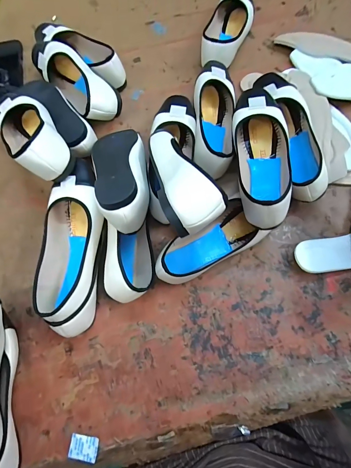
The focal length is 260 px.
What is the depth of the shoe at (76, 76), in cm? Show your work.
Opposite edges: (36, 42), (114, 118)
Real size across the view ≈ 21.5 cm
Size in the image = √((114 - 36)² + (118 - 42)²) = 109 px
Distance from the camera = focal length × real size / size in the image = 260 × 21.5 / 109 = 51.3 cm
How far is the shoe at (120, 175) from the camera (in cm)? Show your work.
Opposite edges: (115, 132), (126, 233)
Real size across the view ≈ 15.8 cm
Size in the image = √((126 - 115)² + (233 - 132)²) = 102 px
Distance from the camera = focal length × real size / size in the image = 260 × 15.8 / 102 = 40.3 cm
